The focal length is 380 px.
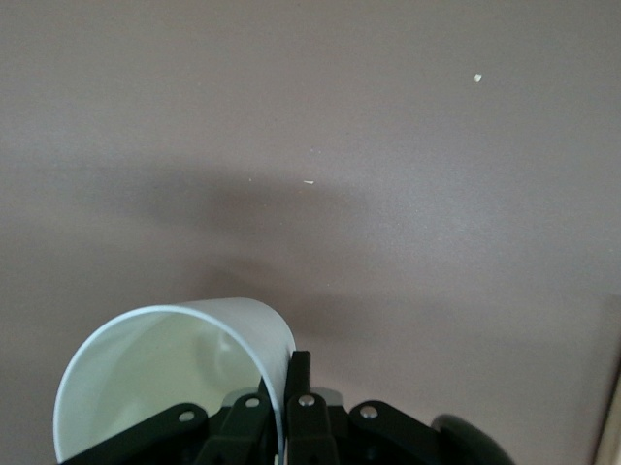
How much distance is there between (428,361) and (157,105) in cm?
24.8

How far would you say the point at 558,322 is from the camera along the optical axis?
0.803 ft

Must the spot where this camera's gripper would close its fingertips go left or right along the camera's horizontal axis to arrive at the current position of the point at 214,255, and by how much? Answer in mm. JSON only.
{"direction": "left", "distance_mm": 55}

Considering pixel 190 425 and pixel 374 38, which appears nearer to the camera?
pixel 190 425

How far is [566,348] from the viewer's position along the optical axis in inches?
9.66

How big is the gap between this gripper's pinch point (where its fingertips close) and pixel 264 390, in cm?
3.7

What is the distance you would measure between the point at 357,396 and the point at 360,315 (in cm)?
5.7

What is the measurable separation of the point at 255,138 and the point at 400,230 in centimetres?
11.2

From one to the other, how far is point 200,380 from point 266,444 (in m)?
0.096

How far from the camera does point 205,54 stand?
0.799 feet

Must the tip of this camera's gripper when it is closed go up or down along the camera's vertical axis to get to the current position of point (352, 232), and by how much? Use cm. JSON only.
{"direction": "up", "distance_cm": 6.0}

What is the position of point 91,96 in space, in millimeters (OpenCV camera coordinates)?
(-148, -92, 249)

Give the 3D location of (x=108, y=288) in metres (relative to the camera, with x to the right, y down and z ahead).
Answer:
(-0.141, 0.037, 0.257)

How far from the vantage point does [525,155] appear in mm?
239

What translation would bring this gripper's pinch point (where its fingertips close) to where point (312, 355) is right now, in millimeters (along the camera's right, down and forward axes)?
(11, 22, 90)

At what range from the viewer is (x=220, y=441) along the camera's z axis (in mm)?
92

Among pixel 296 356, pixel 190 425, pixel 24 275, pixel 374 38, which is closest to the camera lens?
pixel 190 425

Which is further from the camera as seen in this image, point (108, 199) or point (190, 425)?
point (108, 199)

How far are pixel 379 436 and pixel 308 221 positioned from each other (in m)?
0.163

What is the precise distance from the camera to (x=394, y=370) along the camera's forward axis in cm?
25.2

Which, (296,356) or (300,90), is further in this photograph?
(300,90)

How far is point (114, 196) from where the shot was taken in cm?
25.3

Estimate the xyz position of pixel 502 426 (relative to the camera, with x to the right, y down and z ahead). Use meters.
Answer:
(0.128, 0.130, 0.251)

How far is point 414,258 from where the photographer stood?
0.246m

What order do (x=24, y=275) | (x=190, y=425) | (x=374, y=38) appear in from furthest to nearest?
(x=24, y=275), (x=374, y=38), (x=190, y=425)

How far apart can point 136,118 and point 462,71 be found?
214mm

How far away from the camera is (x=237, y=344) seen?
0.663ft
